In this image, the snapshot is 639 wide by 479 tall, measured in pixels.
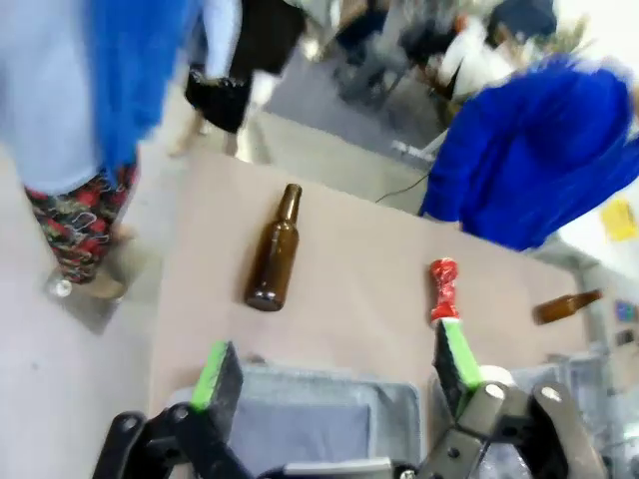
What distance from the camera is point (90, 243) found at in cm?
65.5

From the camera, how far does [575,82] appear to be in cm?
53.7

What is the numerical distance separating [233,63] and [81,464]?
144.7 cm

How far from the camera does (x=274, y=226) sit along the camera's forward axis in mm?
490

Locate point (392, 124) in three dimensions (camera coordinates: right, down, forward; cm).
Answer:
(54.5, -89.8, 256.3)

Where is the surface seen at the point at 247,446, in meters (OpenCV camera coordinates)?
(-0.089, 0.247, 0.391)

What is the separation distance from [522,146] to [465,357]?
77.0 cm

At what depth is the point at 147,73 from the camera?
0.34 m

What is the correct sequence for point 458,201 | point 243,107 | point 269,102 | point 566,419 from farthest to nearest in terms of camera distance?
point 269,102 > point 243,107 > point 458,201 > point 566,419

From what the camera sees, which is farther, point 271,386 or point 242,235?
point 242,235

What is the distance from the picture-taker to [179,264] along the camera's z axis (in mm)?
450

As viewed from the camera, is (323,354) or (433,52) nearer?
(323,354)

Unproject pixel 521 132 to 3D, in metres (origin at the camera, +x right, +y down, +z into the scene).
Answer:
(0.447, -0.249, 0.689)

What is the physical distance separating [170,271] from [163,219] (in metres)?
1.05

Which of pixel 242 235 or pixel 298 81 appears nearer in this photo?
pixel 242 235

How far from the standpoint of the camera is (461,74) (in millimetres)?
2176

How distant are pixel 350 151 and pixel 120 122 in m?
1.94

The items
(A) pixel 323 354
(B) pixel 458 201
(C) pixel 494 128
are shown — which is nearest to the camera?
(A) pixel 323 354

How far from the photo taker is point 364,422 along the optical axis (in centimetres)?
47.1

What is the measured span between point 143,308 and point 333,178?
4.162 feet

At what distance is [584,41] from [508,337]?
13.944 ft

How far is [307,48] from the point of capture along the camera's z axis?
8.204 feet

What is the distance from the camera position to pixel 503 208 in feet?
2.73
